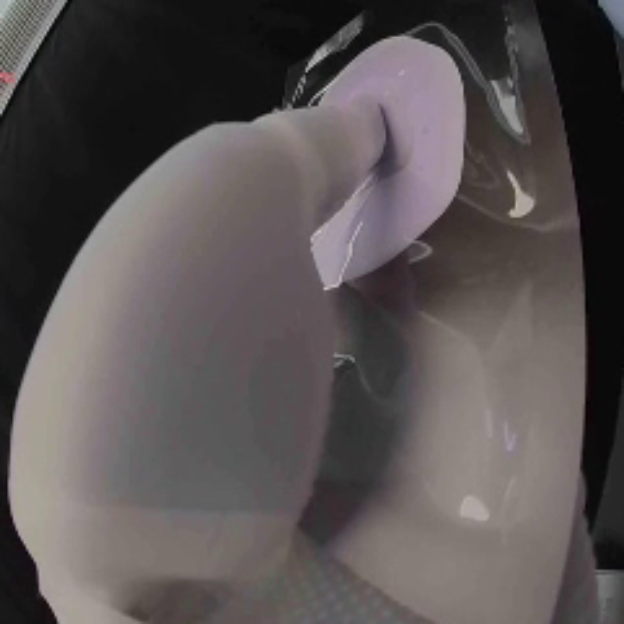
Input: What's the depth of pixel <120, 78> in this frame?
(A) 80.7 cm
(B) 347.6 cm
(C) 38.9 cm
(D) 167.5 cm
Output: A
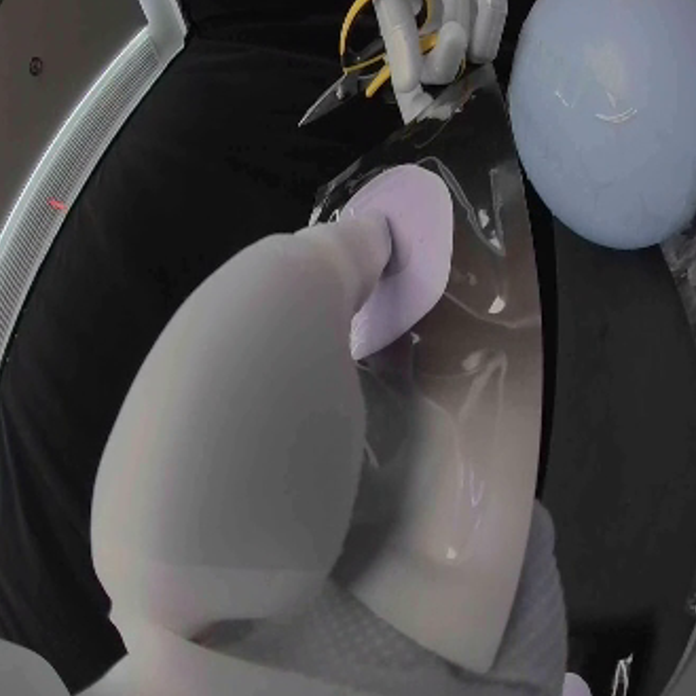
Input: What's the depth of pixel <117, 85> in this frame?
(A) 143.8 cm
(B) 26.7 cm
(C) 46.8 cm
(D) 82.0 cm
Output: D
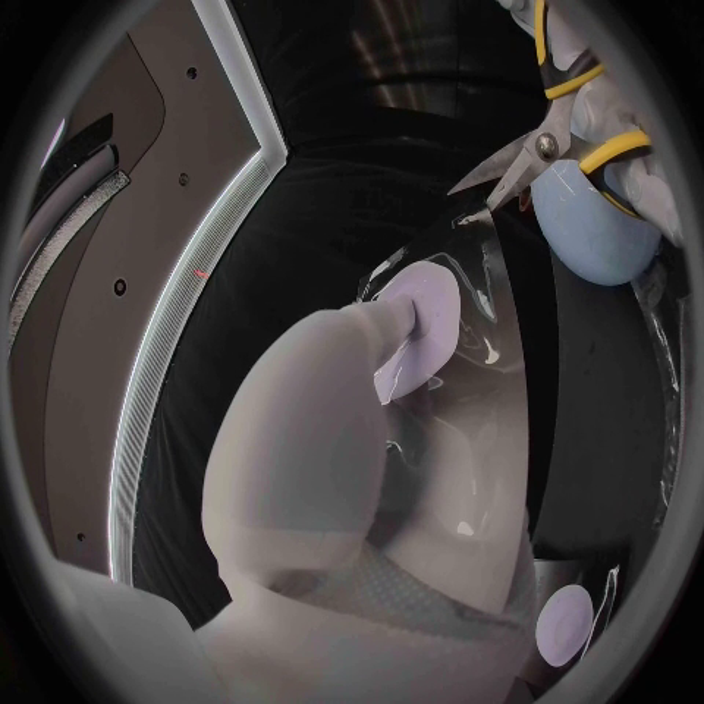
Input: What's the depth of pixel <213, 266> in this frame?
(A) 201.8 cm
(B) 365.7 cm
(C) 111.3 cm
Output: C
